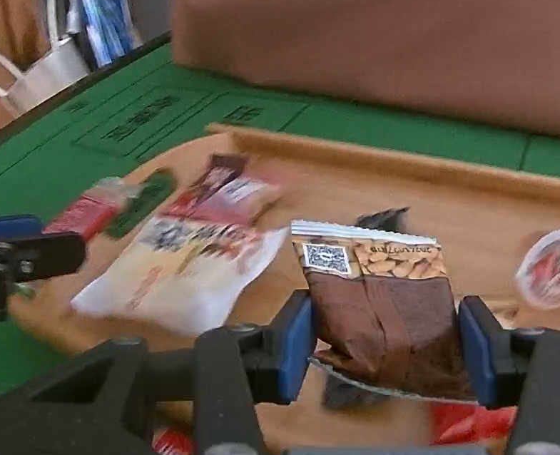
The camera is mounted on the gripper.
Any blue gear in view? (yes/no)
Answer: no
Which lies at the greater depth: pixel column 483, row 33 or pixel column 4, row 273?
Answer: pixel column 483, row 33
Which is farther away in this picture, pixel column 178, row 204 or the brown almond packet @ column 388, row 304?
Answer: pixel column 178, row 204
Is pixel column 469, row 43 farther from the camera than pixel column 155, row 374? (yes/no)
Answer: yes
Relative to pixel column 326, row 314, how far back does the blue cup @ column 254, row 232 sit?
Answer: not in this picture
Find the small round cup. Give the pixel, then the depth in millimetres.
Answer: column 556, row 268, 269mm
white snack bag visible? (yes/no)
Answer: yes
